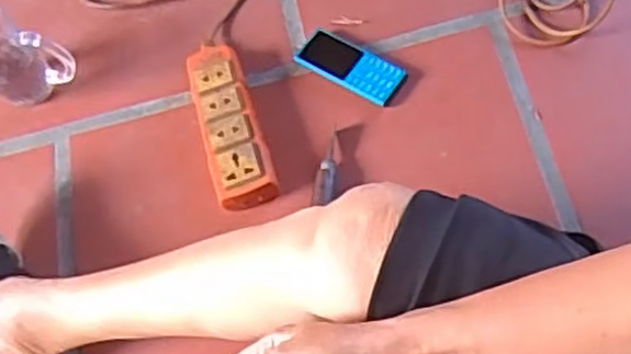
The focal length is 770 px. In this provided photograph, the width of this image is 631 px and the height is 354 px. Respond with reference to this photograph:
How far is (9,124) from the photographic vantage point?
97.7cm

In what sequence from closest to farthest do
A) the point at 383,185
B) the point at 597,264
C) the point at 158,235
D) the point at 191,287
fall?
the point at 597,264, the point at 383,185, the point at 191,287, the point at 158,235

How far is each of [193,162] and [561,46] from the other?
0.434 m

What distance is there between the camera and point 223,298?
654 mm

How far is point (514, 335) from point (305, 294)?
173mm

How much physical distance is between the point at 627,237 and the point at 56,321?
0.547m

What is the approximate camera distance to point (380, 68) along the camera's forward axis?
87.6cm

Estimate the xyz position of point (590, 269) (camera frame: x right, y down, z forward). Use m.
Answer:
(0.180, 0.061, 0.485)

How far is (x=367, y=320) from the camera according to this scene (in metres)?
0.557

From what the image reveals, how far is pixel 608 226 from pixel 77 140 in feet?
1.968

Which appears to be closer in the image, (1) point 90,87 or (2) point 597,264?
(2) point 597,264

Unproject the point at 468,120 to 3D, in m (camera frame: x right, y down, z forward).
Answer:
(0.169, -0.063, 0.836)

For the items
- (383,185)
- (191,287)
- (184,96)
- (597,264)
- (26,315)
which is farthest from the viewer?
(184,96)

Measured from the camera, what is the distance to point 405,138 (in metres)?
0.844

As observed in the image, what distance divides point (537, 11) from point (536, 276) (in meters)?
0.469

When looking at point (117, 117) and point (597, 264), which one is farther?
point (117, 117)

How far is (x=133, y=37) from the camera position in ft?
3.244

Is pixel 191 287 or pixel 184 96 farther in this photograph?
pixel 184 96

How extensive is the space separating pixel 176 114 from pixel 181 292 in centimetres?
30.0

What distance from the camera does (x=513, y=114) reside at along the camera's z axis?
826 millimetres

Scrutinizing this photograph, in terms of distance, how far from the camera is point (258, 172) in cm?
82.3

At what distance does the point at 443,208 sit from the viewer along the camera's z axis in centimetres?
57.6

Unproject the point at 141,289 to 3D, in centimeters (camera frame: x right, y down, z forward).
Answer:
(-14.7, 9.8, 71.3)
